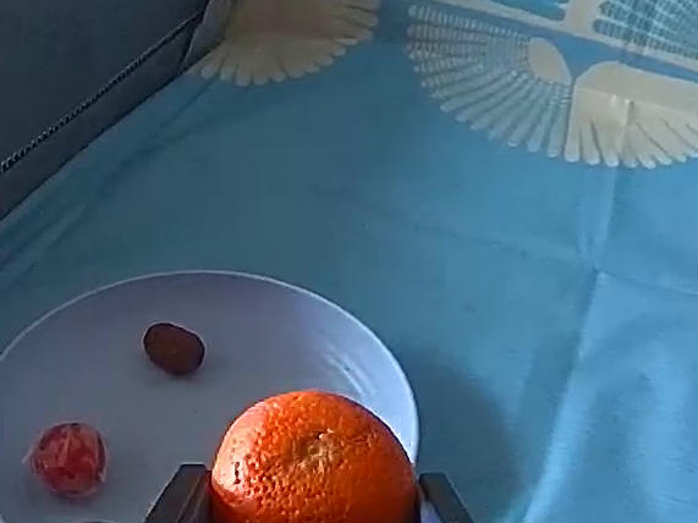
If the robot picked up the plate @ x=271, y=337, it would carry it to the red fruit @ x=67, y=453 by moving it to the left in the frame.
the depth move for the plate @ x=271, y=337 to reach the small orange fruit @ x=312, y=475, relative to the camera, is closer
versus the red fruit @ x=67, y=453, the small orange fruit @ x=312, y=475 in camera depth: closer
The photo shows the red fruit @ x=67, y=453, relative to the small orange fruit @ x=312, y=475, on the left.
